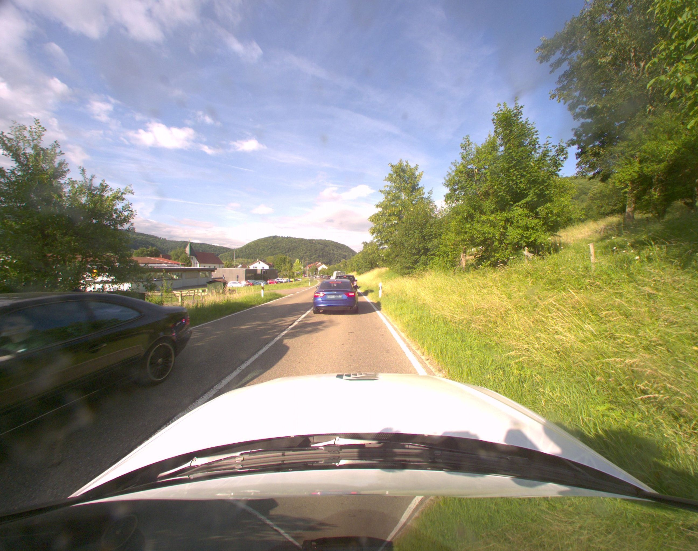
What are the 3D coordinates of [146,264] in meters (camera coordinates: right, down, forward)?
(-6.44, -0.28, 8.10)

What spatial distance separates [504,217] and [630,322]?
28.9 feet

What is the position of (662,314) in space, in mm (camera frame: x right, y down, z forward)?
(4574, 589, 3877)

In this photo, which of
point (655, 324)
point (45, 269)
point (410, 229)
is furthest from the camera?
point (410, 229)

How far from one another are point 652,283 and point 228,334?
8.86 meters

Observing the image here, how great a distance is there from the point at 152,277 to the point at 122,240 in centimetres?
137

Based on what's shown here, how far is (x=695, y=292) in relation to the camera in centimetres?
433

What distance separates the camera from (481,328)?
6.03m

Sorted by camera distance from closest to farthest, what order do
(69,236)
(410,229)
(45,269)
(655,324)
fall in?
(655,324) < (69,236) < (45,269) < (410,229)

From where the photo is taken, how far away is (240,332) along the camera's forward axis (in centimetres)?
712

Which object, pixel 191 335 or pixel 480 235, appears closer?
pixel 191 335

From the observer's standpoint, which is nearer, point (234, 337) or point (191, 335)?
point (191, 335)

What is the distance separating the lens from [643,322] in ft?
13.0

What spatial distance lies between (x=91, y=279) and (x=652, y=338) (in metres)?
10.9

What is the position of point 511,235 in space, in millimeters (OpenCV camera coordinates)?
(6287, -1524, 10410)

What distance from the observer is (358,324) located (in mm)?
8010

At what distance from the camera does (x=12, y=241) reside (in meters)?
5.80

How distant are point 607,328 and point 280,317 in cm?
864

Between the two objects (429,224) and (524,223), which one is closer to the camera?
(524,223)

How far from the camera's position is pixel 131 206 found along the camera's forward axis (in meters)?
6.74

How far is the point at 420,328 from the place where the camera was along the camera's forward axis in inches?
266

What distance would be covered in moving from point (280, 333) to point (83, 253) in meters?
5.73

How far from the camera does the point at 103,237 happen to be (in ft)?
23.7
